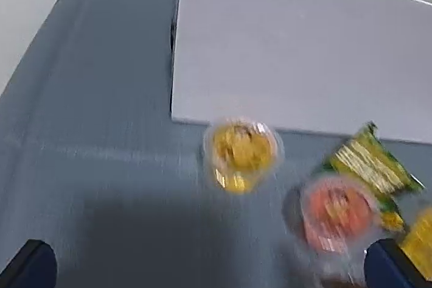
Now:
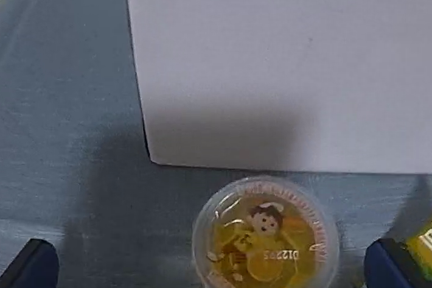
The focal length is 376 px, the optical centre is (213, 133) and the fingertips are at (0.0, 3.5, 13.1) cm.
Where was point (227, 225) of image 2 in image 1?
[222, 135]
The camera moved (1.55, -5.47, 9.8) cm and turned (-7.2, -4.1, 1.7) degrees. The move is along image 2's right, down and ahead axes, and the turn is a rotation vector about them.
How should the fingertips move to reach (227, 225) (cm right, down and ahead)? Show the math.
Same point in image 1: (222, 135)
Lens distortion: small
Without the rotation = (222, 135) rotated by (7.2, 4.1, -1.7) degrees = (249, 87)
Disparity in y = 87 - 225 = -138 px
Pixels from centre = 87 - 133 = -46 px
Depth = (focal length * move down - pixels from centre * move ahead) / disparity = (376 * (-5.47) - (-46) * 9.8) / (-138) = (-2056.72 - (-450.8)) / (-138) = -1605.92 / (-138) = 11.6 cm
Right of the camera = (x - centre x) * depth / focal length = (227 - 213) * 11.6 / 376 = 0.4 cm
Down from the camera = (y - centre y) * depth / focal length = (225 - 133) * 11.6 / 376 = 2.8 cm
From the fingertips = (right, down, depth) - fingertips = (0.4, 2.8, 11.6) - (0.0, 3.5, 13.1) = (0.4, -0.7, -1.5) cm
Between the fingers? yes
